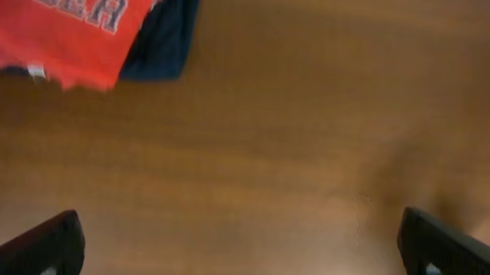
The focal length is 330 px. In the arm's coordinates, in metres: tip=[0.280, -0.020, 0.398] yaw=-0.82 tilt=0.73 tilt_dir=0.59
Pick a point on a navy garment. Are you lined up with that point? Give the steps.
Navy garment: pixel (155, 61)
Where the gripper would land if lowered vertically: (204, 203)
Offset right in the image ~ -0.083 m
Offset up in the image ~ 0.206 m
Image right, in the arm's axes = (cos(yaw), sin(yaw)) = (cos(-0.82), sin(-0.82)) = (0.682, -0.731)
Image up, in the arm's axes = (-sin(yaw), cos(yaw)) = (0.731, 0.682)
Move = offset right * image right + offset up * image up = -0.083 * (0.682, -0.731) + 0.206 * (0.731, 0.682) = (0.094, 0.201) m
Target = tip + move = (0.280, -0.020) + (0.094, 0.201) = (0.374, 0.181) m
Distance to move = sqrt(0.094**2 + 0.201**2) = 0.222 m
Lined up (within 0.02 m)? 0.222 >= 0.02, so no
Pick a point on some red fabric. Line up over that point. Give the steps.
Red fabric: pixel (36, 25)
Where the gripper would land if lowered vertically: (204, 203)
Offset right in the image ~ -0.209 m
Offset up in the image ~ 0.204 m
Image right, in the arm's axes = (cos(yaw), sin(yaw)) = (cos(-0.82), sin(-0.82)) = (0.682, -0.731)
Image up, in the arm's axes = (-sin(yaw), cos(yaw)) = (0.731, 0.682)
Move = offset right * image right + offset up * image up = -0.209 * (0.682, -0.731) + 0.204 * (0.731, 0.682) = (0.007, 0.292) m
Target = tip + move = (0.280, -0.020) + (0.007, 0.292) = (0.287, 0.272) m
Distance to move = sqrt(0.007**2 + 0.292**2) = 0.292 m
Lined up before moving (within 0.02 m)? 0.292 >= 0.02, so no
